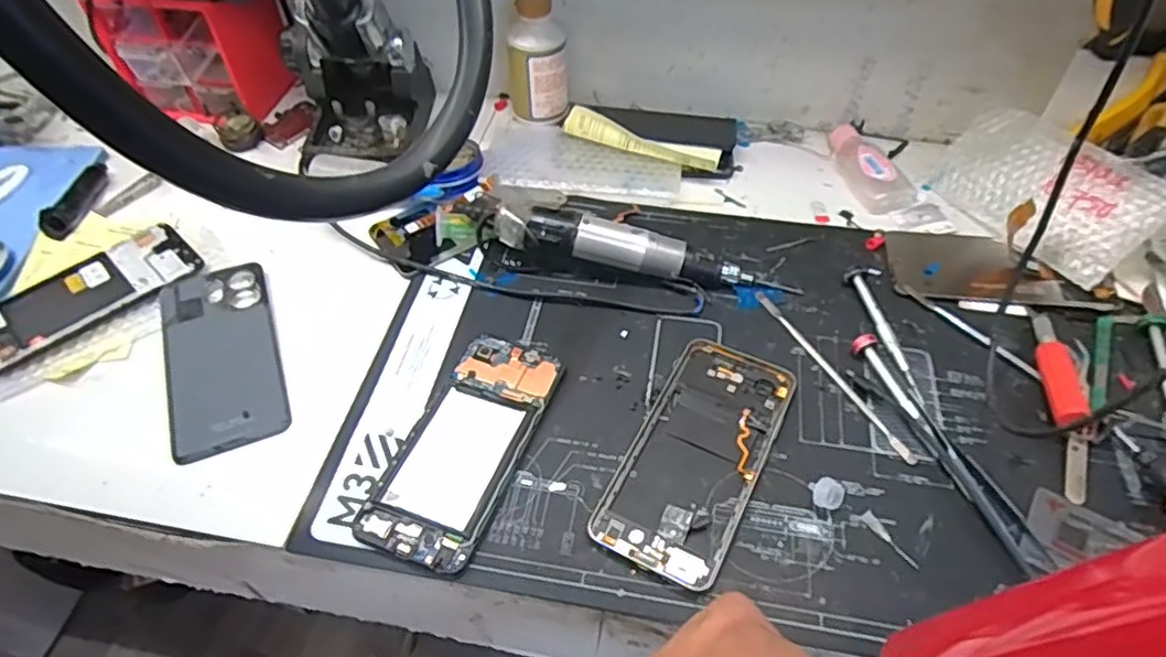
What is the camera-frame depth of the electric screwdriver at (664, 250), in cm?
52.2
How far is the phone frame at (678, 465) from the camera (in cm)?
43.8
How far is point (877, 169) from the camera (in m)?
0.599
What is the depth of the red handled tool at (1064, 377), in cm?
45.9
